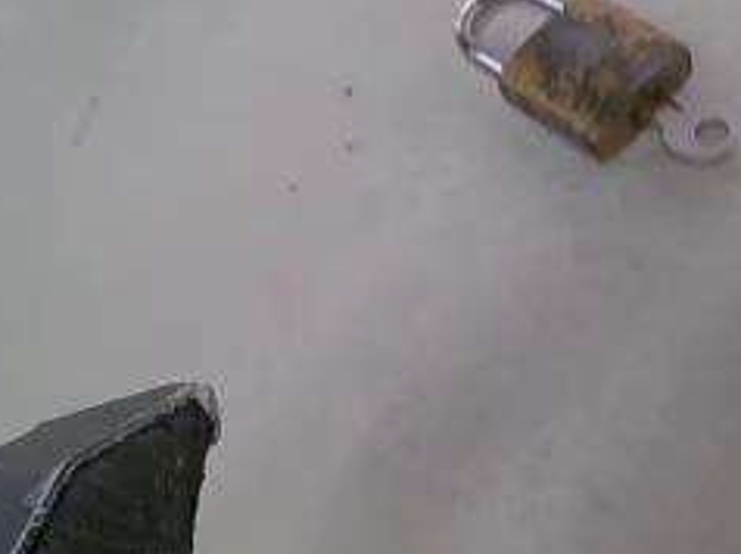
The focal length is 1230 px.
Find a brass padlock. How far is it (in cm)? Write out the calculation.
Location: (596, 73)
Edges: (564, 133), (636, 17)
Size in pixels = √((636 - 564)² + (133 - 17)²) = 137 px
Physical size ≈ 2.3 cm
Depth = focal length × physical size / size in pixels = 1230 × 2.3 / 137 = 20.6 cm
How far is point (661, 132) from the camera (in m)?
0.194
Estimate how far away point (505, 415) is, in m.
0.176
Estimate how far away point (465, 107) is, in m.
0.209
